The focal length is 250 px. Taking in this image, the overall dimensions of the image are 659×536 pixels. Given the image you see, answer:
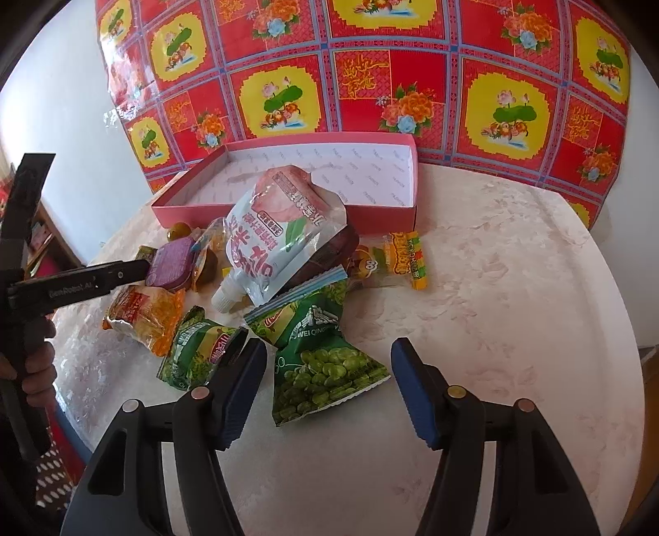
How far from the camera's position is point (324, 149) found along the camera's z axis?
0.310m

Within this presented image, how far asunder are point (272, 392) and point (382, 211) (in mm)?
136

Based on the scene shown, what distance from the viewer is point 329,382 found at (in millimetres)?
105

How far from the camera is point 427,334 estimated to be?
0.448ft

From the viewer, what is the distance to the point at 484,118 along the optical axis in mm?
215

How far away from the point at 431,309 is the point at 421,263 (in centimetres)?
2.9

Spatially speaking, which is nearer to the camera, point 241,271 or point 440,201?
point 241,271

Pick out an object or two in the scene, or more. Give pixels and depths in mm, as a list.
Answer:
- white spouted pouch [271, 239]: 125 mm
- candy strip [404, 259]: 148 mm
- green pea bag [317, 363]: 107 mm

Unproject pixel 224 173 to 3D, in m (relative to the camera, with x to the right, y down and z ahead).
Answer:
(-0.152, -0.148, 0.320)

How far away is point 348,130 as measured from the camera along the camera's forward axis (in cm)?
28.7

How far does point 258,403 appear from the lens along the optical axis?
0.395 feet

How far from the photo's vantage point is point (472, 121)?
0.225 meters

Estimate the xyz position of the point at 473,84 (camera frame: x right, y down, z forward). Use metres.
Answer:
(0.162, -0.218, 0.190)

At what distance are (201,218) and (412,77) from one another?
27.8cm

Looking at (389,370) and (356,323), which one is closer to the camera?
(389,370)

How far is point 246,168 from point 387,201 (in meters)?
0.211

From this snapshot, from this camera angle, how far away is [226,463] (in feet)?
0.318

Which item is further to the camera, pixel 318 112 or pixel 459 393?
pixel 318 112
